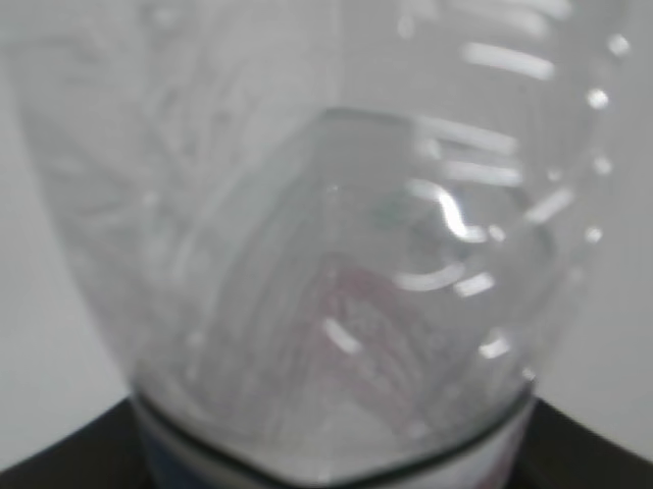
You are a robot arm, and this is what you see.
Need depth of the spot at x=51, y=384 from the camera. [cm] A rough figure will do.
Somewhere near 33 cm.
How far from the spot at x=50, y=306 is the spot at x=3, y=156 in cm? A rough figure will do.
Close to 10 cm.
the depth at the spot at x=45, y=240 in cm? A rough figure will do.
32 cm or so.
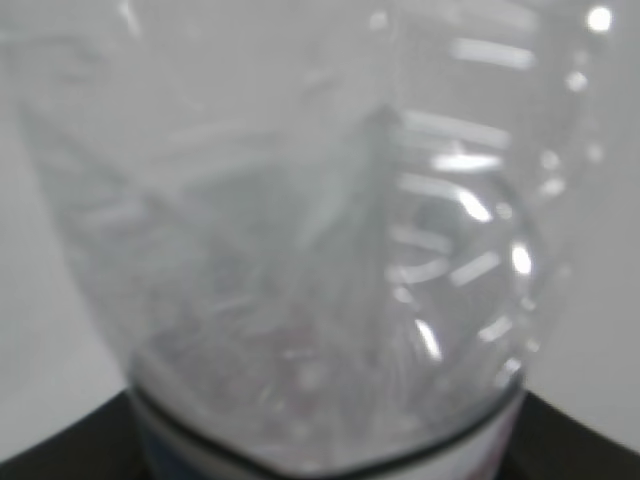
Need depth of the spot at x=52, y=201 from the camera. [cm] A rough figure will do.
Somewhere near 28 cm.
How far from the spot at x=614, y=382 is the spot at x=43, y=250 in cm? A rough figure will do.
Close to 36 cm.
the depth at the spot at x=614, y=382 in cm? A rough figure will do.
32 cm or so.
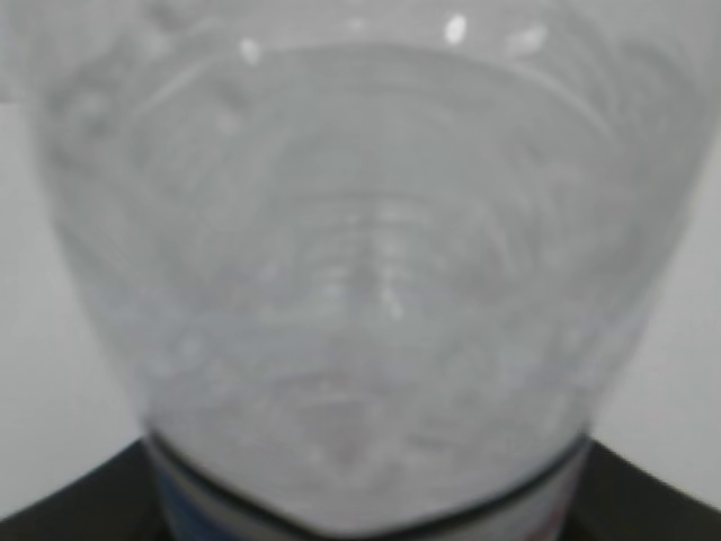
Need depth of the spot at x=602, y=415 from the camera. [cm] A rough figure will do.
Somewhere near 22 cm.
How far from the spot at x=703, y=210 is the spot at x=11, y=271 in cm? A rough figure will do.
Close to 38 cm.
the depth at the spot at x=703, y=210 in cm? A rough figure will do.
31 cm or so.
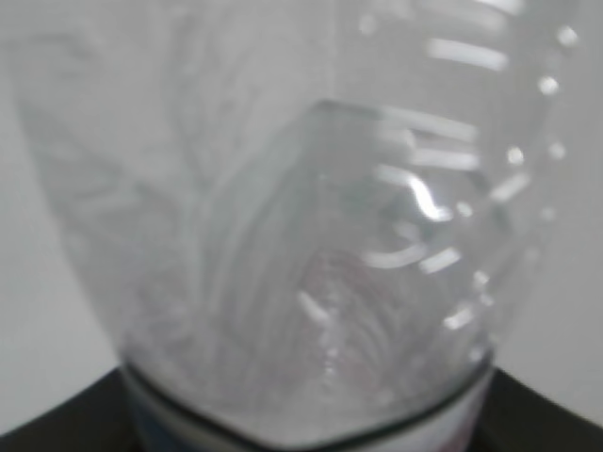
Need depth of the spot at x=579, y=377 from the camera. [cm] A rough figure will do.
Somewhere near 31 cm.
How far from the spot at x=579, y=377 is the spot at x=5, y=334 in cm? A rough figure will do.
Close to 37 cm.
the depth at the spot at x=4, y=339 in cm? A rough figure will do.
29 cm or so.
